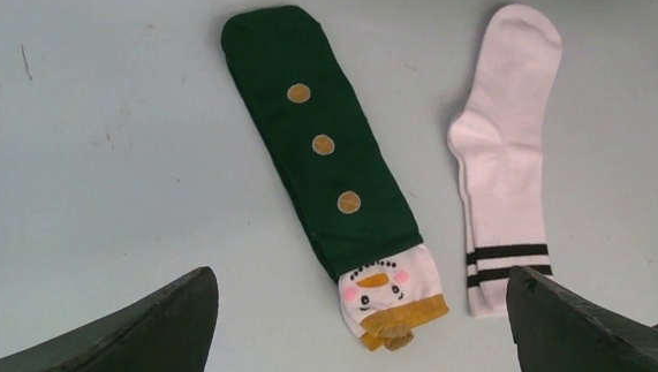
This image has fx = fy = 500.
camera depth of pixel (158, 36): 37.7 cm
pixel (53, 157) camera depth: 33.6 cm
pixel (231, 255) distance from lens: 34.7 cm
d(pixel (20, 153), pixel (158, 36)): 12.4 cm
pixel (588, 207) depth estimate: 43.9 cm
